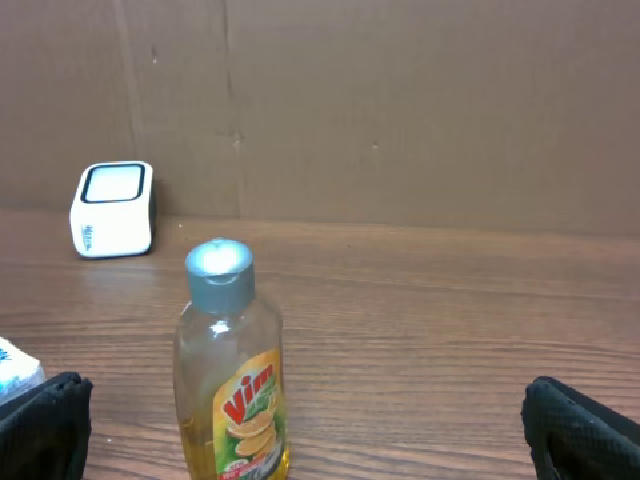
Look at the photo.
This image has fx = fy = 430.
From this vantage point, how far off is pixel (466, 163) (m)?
Its depth is about 0.582 meters.
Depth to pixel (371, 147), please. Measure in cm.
Pixel (371, 147) sits about 58.5 centimeters away.
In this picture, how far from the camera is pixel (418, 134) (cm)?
That's 57.1 centimeters.
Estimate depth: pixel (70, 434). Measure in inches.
Close to 3.3 inches.
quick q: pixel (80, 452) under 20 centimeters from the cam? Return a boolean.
True
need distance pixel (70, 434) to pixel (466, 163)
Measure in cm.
Just about 57.4 centimeters.
